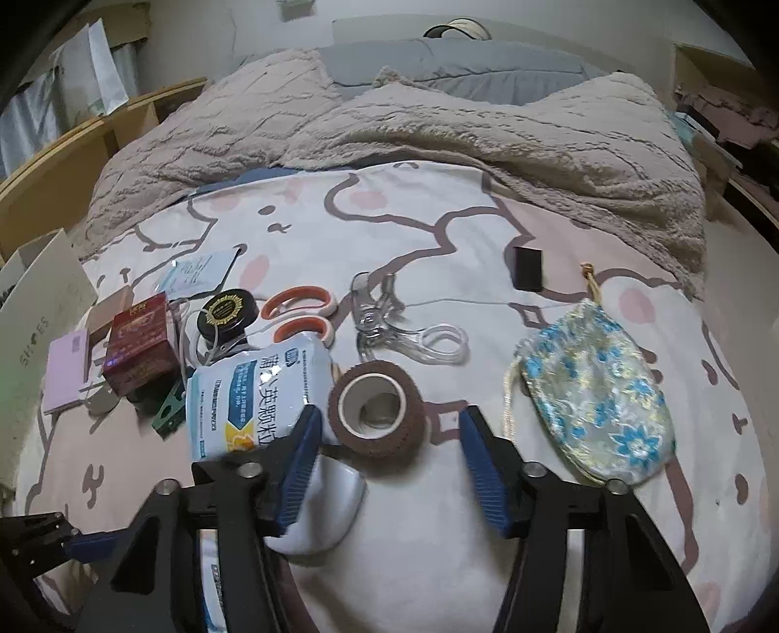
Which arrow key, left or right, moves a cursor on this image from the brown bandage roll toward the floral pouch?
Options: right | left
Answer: right
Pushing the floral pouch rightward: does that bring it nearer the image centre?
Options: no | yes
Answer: no
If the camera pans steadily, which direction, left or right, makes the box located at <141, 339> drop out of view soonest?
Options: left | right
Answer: right
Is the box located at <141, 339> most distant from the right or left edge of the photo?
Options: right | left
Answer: right
